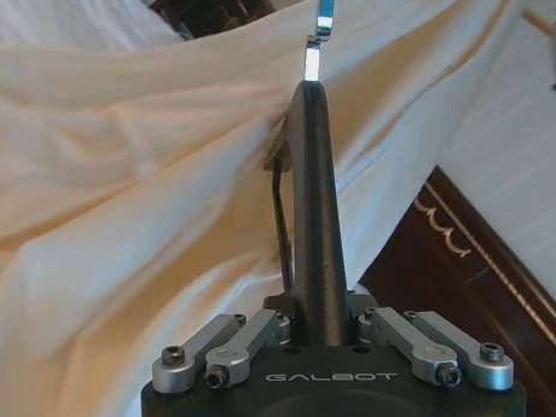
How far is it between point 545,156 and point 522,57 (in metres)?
0.523

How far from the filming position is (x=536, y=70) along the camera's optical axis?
6.614 ft

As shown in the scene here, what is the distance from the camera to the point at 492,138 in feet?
6.450

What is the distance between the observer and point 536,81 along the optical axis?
1.994m

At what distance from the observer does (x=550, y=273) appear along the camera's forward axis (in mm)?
1658

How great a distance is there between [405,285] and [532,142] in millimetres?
787

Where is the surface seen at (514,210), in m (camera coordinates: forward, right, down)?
(1.804, 0.911, 0.009)

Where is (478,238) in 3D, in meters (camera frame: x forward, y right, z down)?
(1.771, 0.753, 0.113)

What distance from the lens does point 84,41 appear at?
0.768 m

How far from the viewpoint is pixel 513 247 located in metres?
1.748

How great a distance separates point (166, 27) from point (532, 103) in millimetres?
1502

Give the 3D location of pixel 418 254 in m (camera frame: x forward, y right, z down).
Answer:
(1.843, 0.549, 0.178)

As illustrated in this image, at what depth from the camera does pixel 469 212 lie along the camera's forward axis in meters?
1.822

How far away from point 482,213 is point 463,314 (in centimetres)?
42.1

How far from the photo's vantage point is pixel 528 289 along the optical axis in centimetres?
162.4

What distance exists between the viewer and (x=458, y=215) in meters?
1.839

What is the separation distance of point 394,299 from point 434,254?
23.0cm
